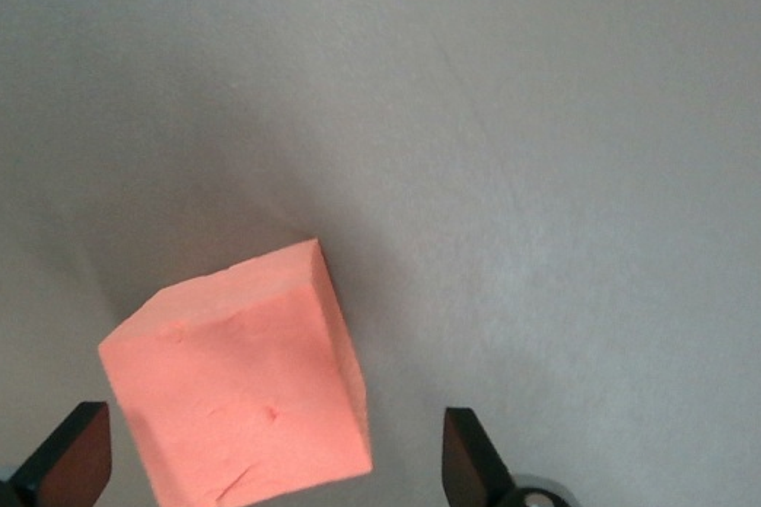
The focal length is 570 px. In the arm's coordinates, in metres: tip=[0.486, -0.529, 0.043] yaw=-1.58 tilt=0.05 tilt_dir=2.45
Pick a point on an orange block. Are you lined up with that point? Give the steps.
Orange block: at (238, 397)
Spot straight below the gripper: (278, 439)
Gap right in the image ~ -0.009 m
Gap up in the image ~ 0.017 m
Image right, in the arm's axes = (cos(yaw), sin(yaw)) = (cos(-1.58), sin(-1.58)) = (-0.009, -1.000)
Image up, in the arm's axes = (-sin(yaw), cos(yaw)) = (1.000, -0.009)
Move = gap right * image right + gap up * image up = -0.009 * (-0.009, -1.000) + 0.017 * (1.000, -0.009) = (0.017, 0.009) m
Goal = tip + move = (0.486, -0.529) + (0.017, 0.009) = (0.503, -0.520) m
Distance to move = sqrt(0.017**2 + 0.009**2) = 0.019 m
Lined up (within 0.02 m)? 0.019 < 0.02, so yes
